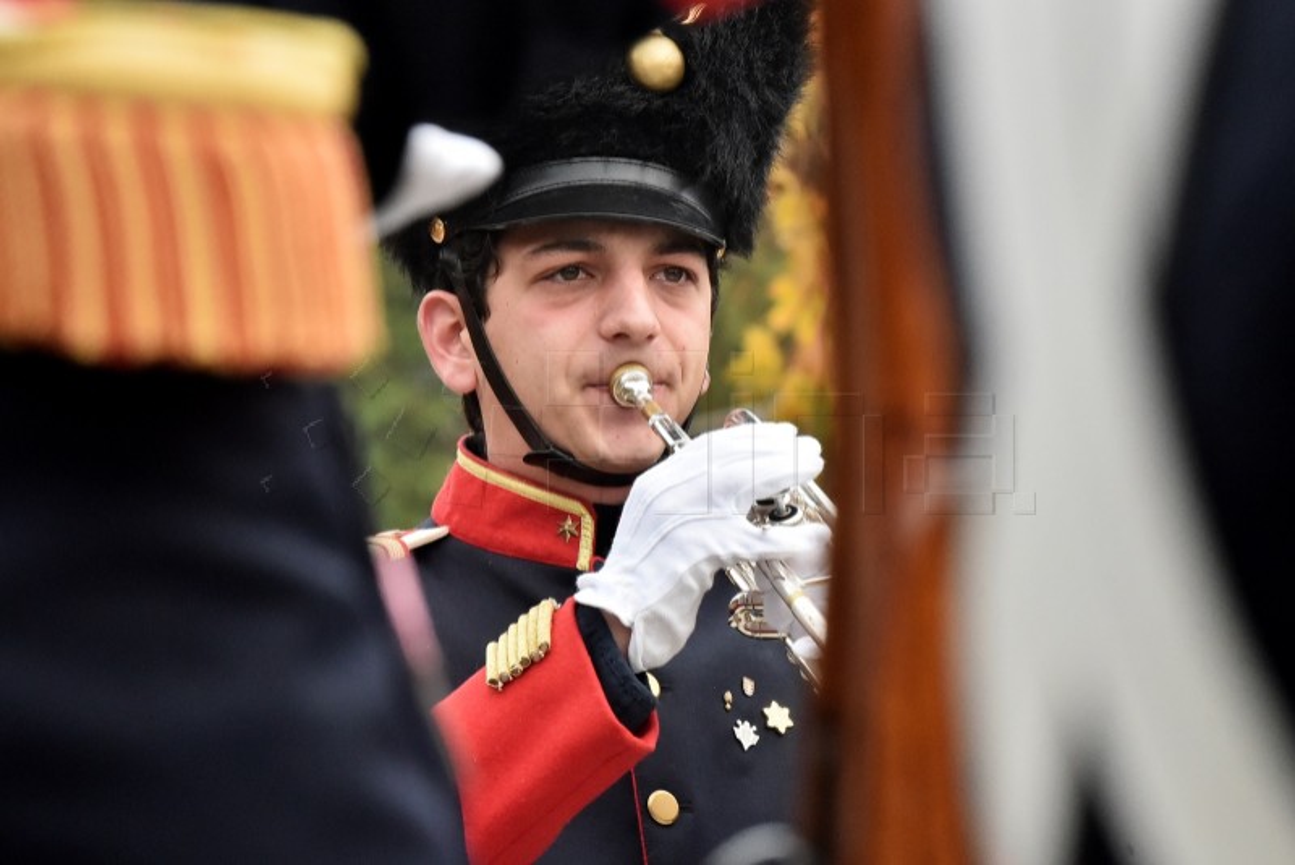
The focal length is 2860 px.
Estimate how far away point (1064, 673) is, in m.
1.018
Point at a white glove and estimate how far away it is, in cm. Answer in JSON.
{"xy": [698, 530], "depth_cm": 172.2}
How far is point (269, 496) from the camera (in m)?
1.052
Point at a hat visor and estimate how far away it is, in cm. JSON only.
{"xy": [599, 198], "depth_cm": 184.9}
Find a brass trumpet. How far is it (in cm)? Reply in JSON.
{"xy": [763, 512], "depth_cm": 176.8}
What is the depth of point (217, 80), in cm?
104.1
